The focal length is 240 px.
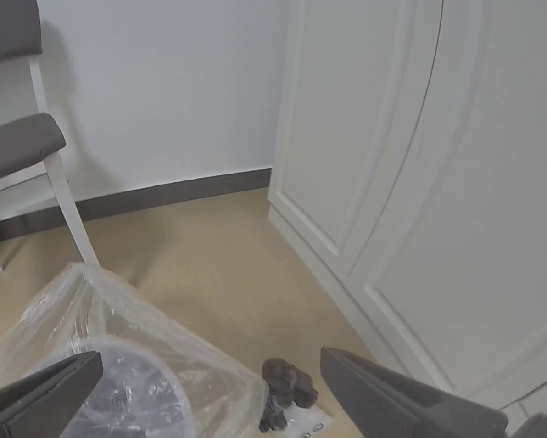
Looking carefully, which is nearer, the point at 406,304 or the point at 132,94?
the point at 406,304

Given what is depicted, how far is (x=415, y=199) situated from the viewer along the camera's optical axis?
0.396m

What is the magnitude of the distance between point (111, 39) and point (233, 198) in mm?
724

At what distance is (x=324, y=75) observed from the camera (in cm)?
50.4

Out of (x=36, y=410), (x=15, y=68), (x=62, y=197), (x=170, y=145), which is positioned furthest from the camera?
(x=170, y=145)

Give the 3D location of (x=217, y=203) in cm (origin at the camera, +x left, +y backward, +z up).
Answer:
(22.3, -93.9, 6.5)

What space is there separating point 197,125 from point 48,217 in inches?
25.53

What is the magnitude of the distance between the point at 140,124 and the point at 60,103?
263 millimetres

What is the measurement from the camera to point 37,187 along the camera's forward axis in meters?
0.238

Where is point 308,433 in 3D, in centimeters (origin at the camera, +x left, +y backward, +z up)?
(-8.8, -33.8, -37.5)

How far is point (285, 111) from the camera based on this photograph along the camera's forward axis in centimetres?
65.5

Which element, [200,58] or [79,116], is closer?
[79,116]

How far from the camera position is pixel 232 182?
0.989m

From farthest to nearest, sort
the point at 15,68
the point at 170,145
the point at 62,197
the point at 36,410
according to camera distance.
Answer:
the point at 170,145, the point at 15,68, the point at 62,197, the point at 36,410

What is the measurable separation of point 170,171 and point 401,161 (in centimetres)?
73.0

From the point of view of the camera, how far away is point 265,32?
0.708 m

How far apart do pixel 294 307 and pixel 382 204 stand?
334 millimetres

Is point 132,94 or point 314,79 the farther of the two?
point 132,94

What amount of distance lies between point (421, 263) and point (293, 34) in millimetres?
589

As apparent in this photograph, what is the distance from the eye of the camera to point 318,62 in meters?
0.506

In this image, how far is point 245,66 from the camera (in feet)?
2.450

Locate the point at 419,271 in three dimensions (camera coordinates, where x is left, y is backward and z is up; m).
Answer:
(-0.265, -0.406, -0.087)

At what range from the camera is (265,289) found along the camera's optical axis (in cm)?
64.2
